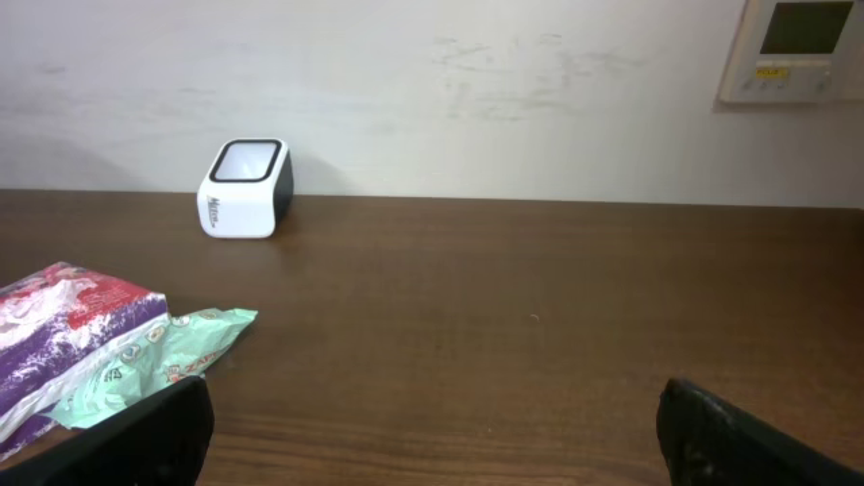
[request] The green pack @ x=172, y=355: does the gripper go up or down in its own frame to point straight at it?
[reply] Down.
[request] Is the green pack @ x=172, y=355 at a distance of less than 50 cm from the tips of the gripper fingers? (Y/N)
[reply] Y.
